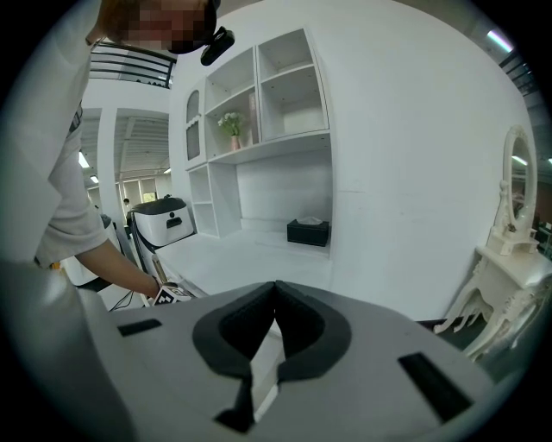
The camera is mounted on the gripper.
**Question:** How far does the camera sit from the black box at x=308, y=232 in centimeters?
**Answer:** 62.4 cm

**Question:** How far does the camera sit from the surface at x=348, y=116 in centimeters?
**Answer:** 49.1 cm

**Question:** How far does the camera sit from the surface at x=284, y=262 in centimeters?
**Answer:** 53.4 cm

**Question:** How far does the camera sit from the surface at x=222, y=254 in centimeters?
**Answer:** 63.1 cm

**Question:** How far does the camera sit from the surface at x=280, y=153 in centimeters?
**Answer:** 67.6 cm

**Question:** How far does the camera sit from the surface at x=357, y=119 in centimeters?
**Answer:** 47.5 cm

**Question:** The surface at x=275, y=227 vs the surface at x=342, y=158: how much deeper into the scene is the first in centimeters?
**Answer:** 29.9 cm

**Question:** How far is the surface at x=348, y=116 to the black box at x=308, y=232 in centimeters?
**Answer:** 61.0 cm

